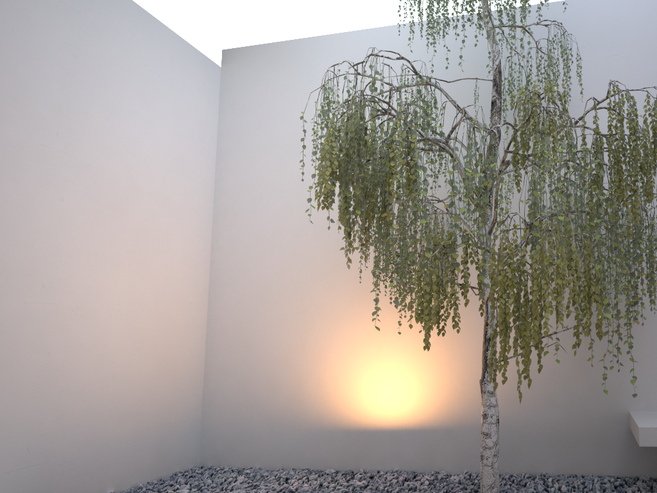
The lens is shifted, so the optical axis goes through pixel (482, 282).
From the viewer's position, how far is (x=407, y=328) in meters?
3.93

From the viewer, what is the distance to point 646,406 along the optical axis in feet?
11.6

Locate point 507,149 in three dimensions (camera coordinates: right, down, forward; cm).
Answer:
(13, -69, 278)

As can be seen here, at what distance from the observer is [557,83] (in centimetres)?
361

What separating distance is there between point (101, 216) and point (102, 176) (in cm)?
25

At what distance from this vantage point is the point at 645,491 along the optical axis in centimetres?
314

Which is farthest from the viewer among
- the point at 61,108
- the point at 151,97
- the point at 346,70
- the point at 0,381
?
the point at 346,70

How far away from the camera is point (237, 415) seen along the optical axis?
13.5 feet

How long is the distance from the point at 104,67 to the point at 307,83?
1.37 metres

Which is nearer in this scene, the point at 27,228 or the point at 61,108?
the point at 27,228

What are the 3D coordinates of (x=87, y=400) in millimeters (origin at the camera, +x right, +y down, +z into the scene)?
(-2339, 706, 3231)

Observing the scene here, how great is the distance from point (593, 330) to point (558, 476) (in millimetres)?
989

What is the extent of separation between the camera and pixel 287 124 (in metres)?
4.32

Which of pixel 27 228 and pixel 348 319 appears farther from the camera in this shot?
pixel 348 319

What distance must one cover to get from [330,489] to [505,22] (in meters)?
3.49

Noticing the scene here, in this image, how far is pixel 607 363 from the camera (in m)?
3.63

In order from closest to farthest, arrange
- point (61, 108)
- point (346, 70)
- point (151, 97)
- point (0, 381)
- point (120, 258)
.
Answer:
point (0, 381) → point (61, 108) → point (120, 258) → point (151, 97) → point (346, 70)

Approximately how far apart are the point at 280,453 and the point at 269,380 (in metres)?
0.55

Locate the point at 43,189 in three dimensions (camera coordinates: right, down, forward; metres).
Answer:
(-2.44, -0.52, 3.00)

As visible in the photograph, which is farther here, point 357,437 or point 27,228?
point 357,437

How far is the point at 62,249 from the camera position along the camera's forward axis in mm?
3101

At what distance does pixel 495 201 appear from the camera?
3.16 metres

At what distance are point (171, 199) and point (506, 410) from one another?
2879 mm
